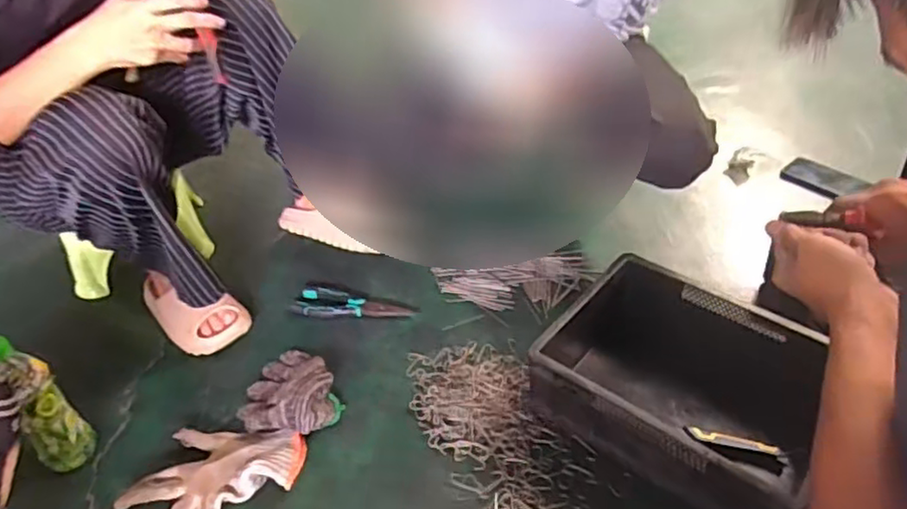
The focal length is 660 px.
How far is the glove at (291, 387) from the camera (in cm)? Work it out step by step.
Opposite edges: (238, 408), (344, 408)
True span across the view ≈ 14.3 cm
Span in the image = 344 - 238 = 106 px
Depth = focal length · true span / span in the image = 660 · 14.3 / 106 = 89.0 cm
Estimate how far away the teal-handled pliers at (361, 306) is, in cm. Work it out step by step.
Opposite edges: (289, 307), (415, 309)
True span across the view ≈ 19.6 cm
Span in the image = √((415 - 289)² + (309 - 307)²) = 126 px
Depth = focal length · true span / span in the image = 660 · 19.6 / 126 = 102.7 cm
